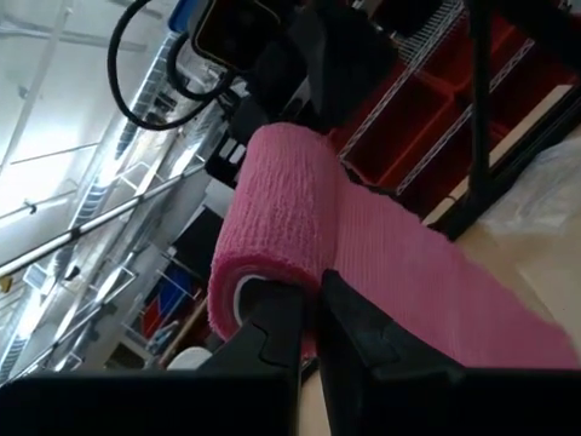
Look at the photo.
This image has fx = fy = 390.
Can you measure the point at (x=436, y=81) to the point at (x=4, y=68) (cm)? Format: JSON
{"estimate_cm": 292.8}
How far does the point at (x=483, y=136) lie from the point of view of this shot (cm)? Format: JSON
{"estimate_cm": 60.5}
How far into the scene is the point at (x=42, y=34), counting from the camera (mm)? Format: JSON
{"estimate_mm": 2836}
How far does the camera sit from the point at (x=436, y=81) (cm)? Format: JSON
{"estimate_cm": 186.9}
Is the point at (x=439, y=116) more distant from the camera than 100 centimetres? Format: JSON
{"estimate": true}
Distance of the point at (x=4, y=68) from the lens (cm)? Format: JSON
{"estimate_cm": 274.0}
